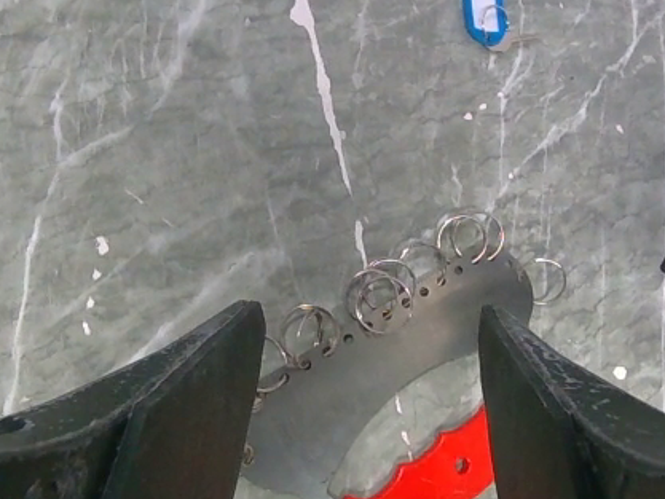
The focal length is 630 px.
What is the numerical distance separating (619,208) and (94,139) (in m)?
0.250

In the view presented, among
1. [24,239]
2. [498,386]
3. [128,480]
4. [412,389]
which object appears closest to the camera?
[128,480]

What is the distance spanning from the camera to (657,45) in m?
0.347

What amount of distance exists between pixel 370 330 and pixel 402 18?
0.152 metres

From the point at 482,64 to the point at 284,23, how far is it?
10.0cm

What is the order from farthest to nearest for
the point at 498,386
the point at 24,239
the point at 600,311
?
the point at 600,311 > the point at 24,239 > the point at 498,386

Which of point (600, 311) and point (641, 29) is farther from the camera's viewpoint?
point (641, 29)

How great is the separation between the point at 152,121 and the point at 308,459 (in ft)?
0.480

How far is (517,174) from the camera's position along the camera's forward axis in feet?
0.983

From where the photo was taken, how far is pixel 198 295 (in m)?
0.247

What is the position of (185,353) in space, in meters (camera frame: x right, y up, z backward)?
(-0.025, -0.018, -0.109)

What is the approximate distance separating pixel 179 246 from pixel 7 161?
6.7 cm

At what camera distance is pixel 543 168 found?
30.5 cm

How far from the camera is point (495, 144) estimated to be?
299mm

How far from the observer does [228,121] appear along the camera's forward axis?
0.264 metres

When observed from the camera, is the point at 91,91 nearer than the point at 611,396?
No

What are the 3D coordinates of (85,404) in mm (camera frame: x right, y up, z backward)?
(-33, -21, -88)

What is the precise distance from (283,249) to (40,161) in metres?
0.095

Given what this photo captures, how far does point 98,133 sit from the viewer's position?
0.817 ft

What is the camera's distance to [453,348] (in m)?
0.270

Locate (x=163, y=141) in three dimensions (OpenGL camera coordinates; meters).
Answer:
(-0.067, 0.043, -0.256)

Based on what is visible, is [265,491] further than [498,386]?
Yes

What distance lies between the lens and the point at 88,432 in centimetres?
7.4
